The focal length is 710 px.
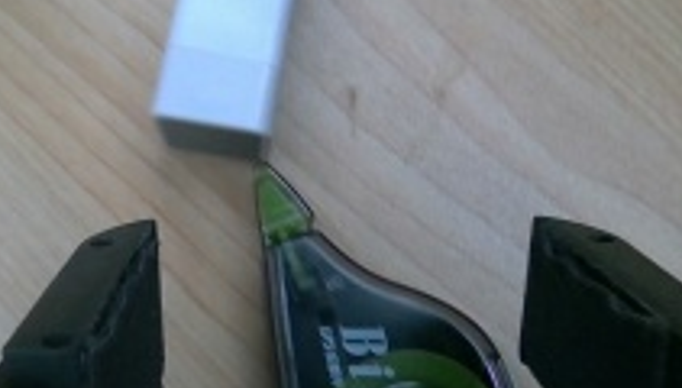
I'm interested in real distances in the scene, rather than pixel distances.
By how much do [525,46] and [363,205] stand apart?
47 millimetres

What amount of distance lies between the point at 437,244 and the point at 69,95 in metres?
0.074

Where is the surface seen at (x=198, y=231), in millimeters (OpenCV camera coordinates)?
(-26, 7, 125)

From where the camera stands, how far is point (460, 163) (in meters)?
0.136

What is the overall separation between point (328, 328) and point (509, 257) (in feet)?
0.172

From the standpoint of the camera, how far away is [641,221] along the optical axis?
0.454ft

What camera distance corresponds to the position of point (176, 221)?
125 millimetres

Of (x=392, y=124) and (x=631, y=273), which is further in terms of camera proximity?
(x=392, y=124)

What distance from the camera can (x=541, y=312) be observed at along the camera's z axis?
9.3 centimetres

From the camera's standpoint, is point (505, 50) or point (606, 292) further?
point (505, 50)

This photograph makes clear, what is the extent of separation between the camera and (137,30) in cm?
13.2

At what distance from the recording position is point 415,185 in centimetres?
13.3

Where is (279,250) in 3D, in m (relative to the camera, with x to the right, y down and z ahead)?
(-0.009, 0.008, 0.103)

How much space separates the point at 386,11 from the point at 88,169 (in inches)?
2.56

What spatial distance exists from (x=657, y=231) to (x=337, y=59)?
2.72 inches

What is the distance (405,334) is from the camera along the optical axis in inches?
3.63

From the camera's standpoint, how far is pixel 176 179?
0.127 meters

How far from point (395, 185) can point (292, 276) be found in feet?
0.141

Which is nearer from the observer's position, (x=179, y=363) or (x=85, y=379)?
(x=85, y=379)

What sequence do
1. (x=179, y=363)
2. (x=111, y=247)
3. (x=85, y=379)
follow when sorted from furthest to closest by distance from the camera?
(x=179, y=363) > (x=111, y=247) > (x=85, y=379)

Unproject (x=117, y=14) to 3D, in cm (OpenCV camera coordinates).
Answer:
(-4.3, -3.4, 13.3)

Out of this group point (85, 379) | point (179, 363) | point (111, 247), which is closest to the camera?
point (85, 379)

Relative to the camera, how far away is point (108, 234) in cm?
9.0
